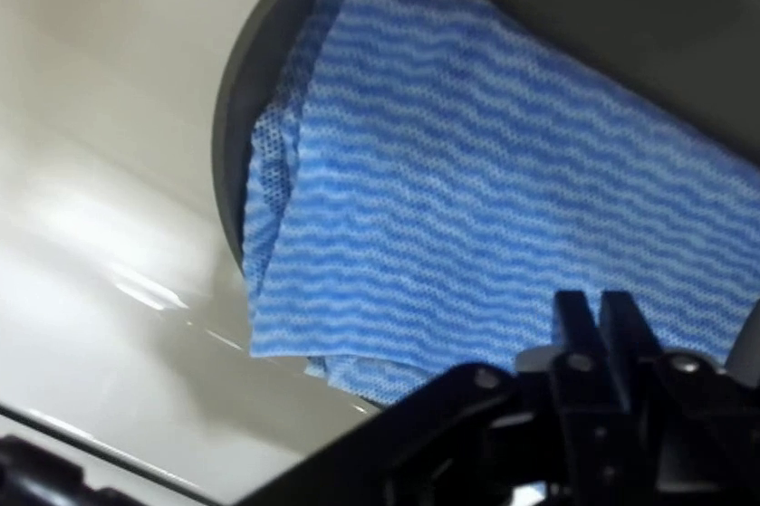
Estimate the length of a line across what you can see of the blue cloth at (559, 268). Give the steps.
Physical size: about 17.8 cm
Edges: (257, 124), (728, 350)
Size in pixels = sqrt((728 - 257)^2 + (350 - 124)^2) = 522 px
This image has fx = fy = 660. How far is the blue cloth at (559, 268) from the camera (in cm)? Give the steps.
Distance = focal length * physical size / size in pixels = 660 * 17.8 / 522 = 22.5 cm
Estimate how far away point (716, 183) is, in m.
0.214
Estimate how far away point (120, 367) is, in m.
0.320
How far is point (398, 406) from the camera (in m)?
0.111
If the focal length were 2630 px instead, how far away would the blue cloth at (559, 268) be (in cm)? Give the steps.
Distance = focal length * physical size / size in pixels = 2630 * 17.8 / 522 = 89.7 cm
